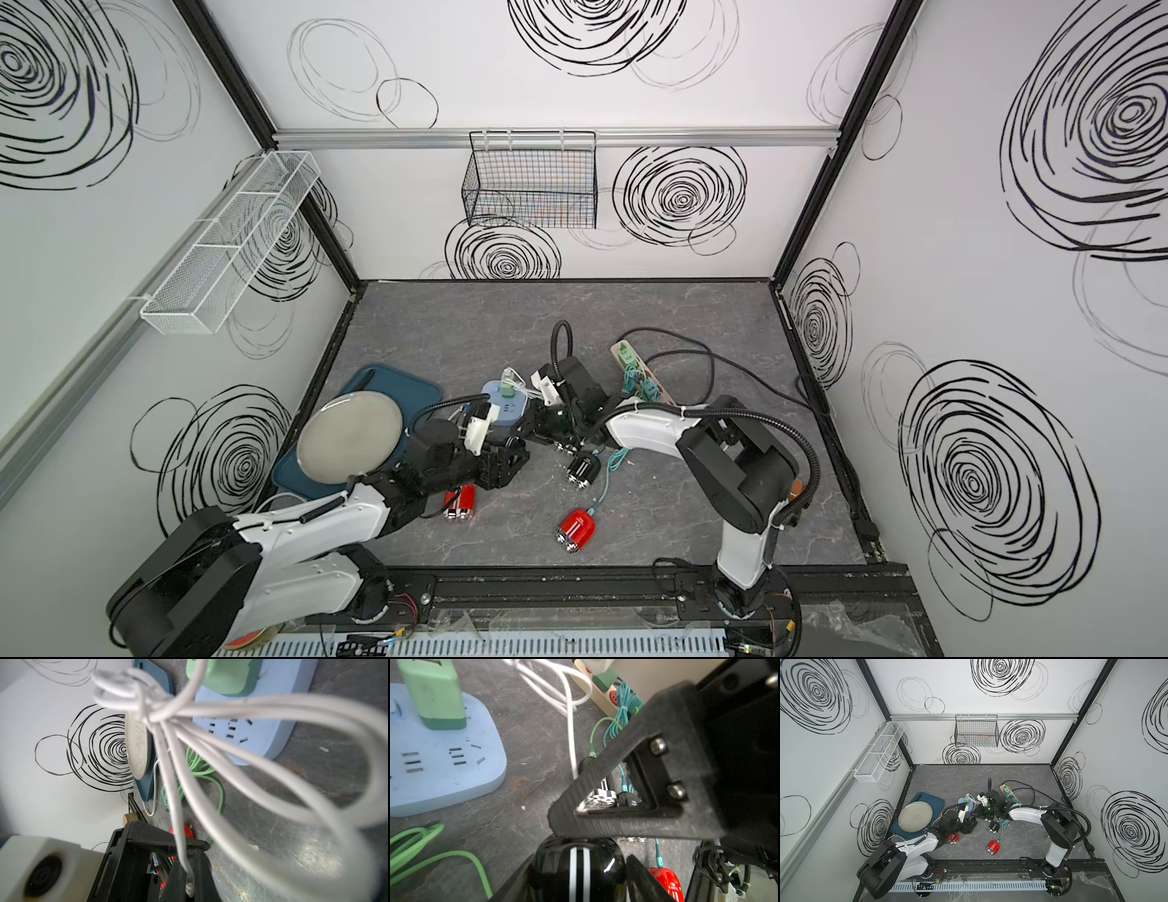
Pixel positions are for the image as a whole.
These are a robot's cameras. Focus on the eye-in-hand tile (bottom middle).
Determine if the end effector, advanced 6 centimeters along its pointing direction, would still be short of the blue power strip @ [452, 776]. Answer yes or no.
no
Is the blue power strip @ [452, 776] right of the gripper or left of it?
For the blue power strip @ [452, 776], it's left.
